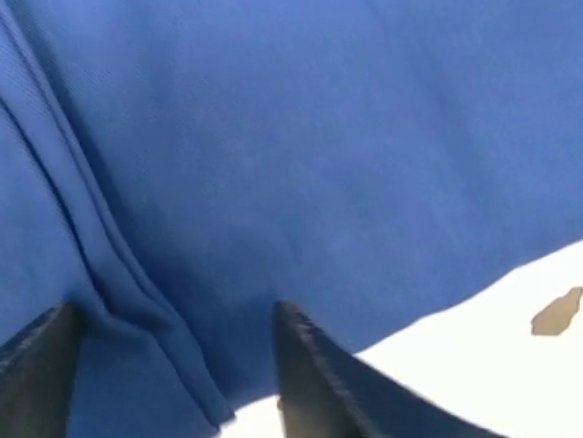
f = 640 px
### How far back from the lens is point 100,5, in metres? Round it.
~0.13 meters.

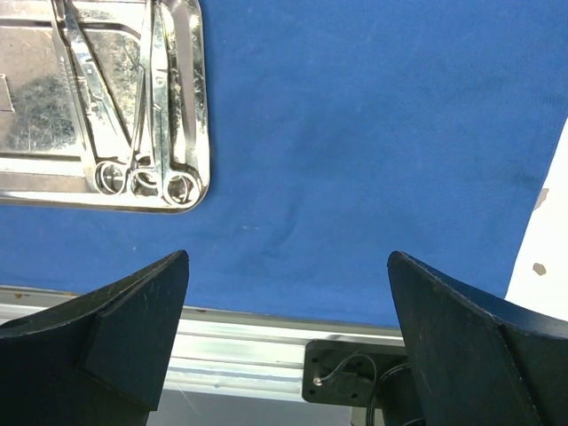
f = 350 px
### How far back from the lens is point 175,170, in metres? Round it.
~0.26 meters.

